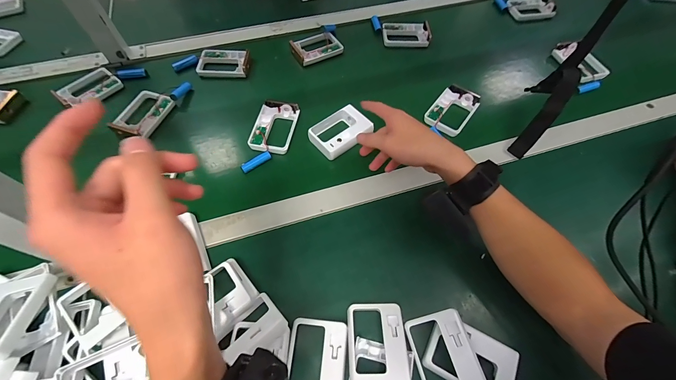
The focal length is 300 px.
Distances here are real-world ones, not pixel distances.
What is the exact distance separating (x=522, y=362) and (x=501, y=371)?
0.041 metres

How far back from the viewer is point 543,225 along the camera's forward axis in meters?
0.331

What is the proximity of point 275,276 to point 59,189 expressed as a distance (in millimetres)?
270

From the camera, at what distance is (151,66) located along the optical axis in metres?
0.602

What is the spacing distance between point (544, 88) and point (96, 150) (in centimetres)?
68.8

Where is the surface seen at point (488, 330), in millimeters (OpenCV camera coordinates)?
(190, 179, 377)

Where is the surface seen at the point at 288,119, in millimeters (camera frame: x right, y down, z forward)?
(-87, -125, 530)

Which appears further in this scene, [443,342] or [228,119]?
[228,119]

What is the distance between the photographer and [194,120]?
548 millimetres

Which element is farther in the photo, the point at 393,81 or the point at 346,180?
the point at 393,81

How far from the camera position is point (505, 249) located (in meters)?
0.353

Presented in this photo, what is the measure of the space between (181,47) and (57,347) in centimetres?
57.4

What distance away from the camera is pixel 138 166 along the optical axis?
16.2cm

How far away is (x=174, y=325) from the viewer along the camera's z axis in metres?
0.160

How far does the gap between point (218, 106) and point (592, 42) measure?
56.9cm

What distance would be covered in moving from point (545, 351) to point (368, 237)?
0.248 meters

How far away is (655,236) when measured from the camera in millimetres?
422

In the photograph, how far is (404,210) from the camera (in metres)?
0.448

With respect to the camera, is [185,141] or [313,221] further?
[185,141]

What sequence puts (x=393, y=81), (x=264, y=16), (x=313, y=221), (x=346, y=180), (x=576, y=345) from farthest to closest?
(x=264, y=16) > (x=393, y=81) > (x=346, y=180) > (x=313, y=221) > (x=576, y=345)

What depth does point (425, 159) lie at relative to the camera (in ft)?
1.190

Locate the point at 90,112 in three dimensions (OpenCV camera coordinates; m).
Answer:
(-0.145, -0.045, 0.175)

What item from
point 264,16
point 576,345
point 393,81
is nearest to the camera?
point 576,345
